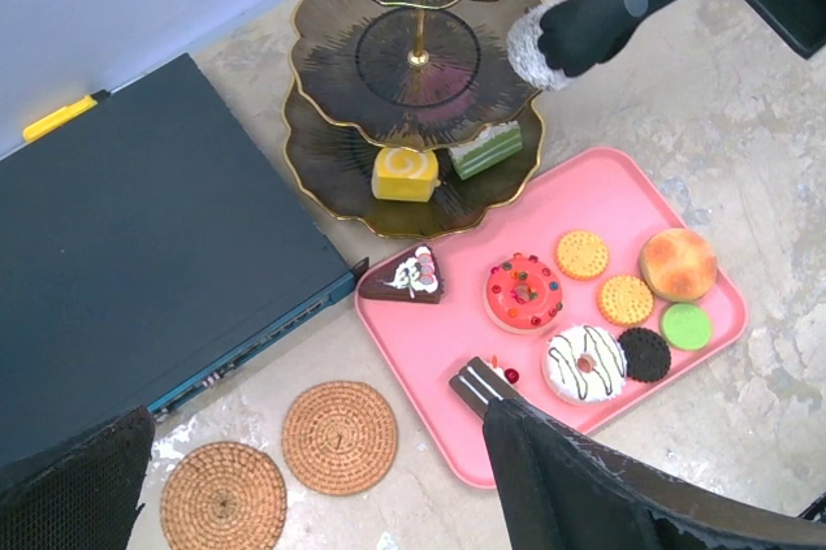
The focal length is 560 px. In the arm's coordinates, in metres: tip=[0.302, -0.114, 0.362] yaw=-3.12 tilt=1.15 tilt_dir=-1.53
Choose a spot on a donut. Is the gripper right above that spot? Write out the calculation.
Donut: at (522, 293)
Spot straight below the gripper: (364, 473)
Gap right in the picture: about 0.138 m
Gap up in the picture: about 0.149 m
Picture right, in the arm's axes = (cos(yaw), sin(yaw)) = (cos(-3.12), sin(-3.12)) = (-1.000, -0.022)
Picture up, in the arm's axes = (-sin(yaw), cos(yaw)) = (0.022, -1.000)
Move = gap right * picture right + gap up * picture up = 0.138 * (-1.000, -0.022) + 0.149 * (0.022, -1.000) = (-0.135, -0.152) m
Target = tip + move = (0.302, -0.114) + (-0.135, -0.152) = (0.167, -0.266) m
Distance to move = sqrt((-0.135)^2 + (-0.152)^2) = 0.203 m
Lined up (within 0.02 m)? 0.203 >= 0.02, so no
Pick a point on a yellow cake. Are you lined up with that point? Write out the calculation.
Yellow cake: at (403, 174)
Spot straight below the gripper: (364, 473)
Gap right in the picture: about 0.039 m
Gap up in the picture: about 0.255 m
Picture right, in the arm's axes = (cos(yaw), sin(yaw)) = (cos(-3.12), sin(-3.12)) = (-1.000, -0.022)
Picture up, in the arm's axes = (-sin(yaw), cos(yaw)) = (0.022, -1.000)
Move = gap right * picture right + gap up * picture up = 0.039 * (-1.000, -0.022) + 0.255 * (0.022, -1.000) = (-0.033, -0.256) m
Target = tip + move = (0.302, -0.114) + (-0.033, -0.256) = (0.269, -0.370) m
Distance to move = sqrt((-0.033)^2 + (-0.256)^2) = 0.258 m
Lined up (within 0.02 m)? 0.258 >= 0.02, so no
